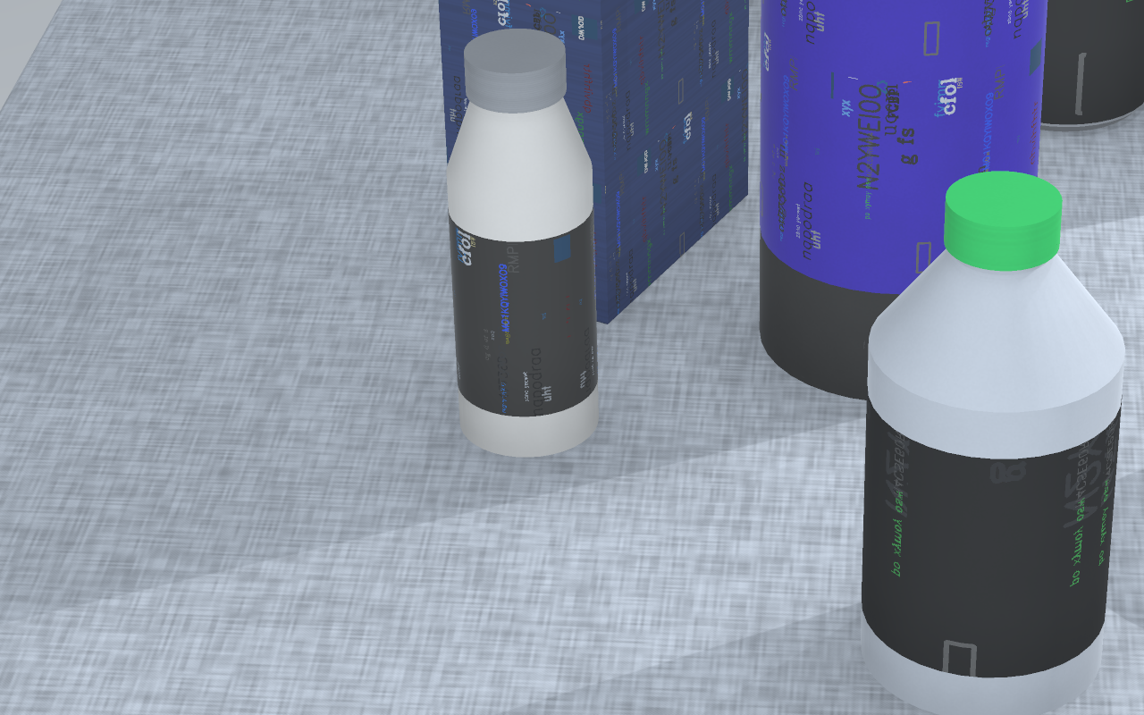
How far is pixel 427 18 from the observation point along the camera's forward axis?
1254 mm

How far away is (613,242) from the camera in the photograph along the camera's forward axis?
103.9cm

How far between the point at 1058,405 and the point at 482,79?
21.0 centimetres

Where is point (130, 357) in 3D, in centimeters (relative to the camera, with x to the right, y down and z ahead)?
(-14.5, 0.0, 104.2)

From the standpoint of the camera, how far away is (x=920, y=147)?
958 millimetres

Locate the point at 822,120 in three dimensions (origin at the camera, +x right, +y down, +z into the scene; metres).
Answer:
(0.076, -0.072, 0.964)

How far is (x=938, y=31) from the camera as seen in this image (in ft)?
3.078

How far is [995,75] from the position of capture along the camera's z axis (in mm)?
954

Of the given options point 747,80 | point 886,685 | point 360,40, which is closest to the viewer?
point 886,685

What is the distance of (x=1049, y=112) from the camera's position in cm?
115.1

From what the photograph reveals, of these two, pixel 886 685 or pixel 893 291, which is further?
pixel 893 291

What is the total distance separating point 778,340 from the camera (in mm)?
1022

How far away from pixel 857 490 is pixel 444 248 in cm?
20.2

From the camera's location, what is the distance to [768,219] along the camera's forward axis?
1007mm

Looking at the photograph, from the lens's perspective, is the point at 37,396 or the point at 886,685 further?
the point at 37,396

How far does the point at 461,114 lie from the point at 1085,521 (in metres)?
0.289

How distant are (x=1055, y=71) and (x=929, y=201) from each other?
0.636ft
